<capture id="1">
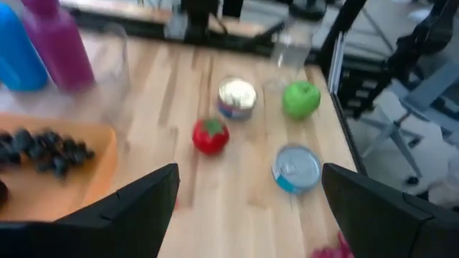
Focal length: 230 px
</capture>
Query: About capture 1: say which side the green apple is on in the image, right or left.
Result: right
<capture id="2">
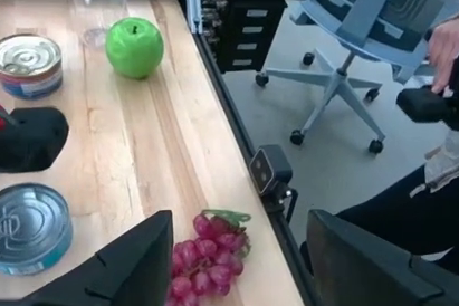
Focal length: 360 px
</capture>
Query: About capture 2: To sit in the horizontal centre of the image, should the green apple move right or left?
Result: right
